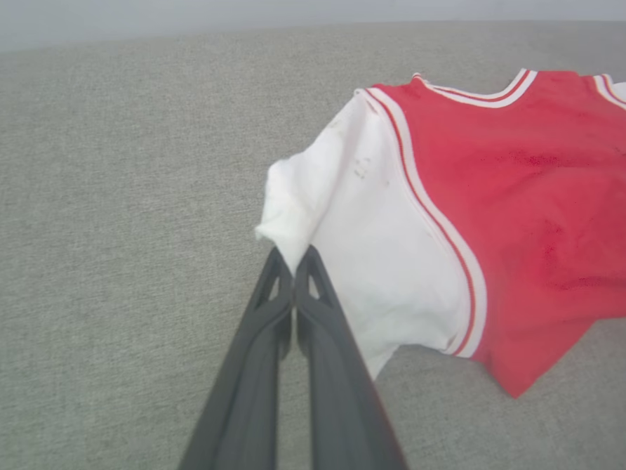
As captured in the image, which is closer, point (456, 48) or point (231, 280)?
point (231, 280)

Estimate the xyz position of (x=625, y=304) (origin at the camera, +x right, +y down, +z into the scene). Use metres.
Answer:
(0.201, 0.045, 0.216)

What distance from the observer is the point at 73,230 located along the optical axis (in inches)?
8.19

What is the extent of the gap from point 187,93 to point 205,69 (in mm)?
36

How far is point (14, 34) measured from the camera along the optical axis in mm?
403

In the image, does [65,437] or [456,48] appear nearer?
[65,437]

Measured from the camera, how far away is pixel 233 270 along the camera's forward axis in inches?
8.09

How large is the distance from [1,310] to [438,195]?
267mm

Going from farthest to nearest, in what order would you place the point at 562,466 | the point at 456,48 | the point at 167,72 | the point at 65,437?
the point at 456,48 > the point at 167,72 > the point at 562,466 > the point at 65,437

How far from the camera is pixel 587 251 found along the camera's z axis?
8.30 inches

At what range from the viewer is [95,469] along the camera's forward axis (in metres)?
0.16

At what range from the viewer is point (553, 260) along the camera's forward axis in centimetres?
21.2

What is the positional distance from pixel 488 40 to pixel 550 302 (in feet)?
1.01

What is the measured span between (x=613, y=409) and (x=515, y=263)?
0.10 metres

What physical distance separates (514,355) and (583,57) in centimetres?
37.1

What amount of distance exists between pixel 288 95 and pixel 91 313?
21.6 centimetres

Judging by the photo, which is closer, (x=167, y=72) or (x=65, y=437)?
(x=65, y=437)

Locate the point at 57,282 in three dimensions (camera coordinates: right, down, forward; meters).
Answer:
(-0.147, 0.028, 0.192)

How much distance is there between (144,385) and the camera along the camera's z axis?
174 mm

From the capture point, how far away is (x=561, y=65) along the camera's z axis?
356mm

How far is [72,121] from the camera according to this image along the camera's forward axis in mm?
253

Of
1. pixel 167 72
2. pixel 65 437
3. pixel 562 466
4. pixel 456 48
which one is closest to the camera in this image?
pixel 65 437

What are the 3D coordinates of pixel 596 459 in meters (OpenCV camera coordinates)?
(0.162, 0.128, 0.189)
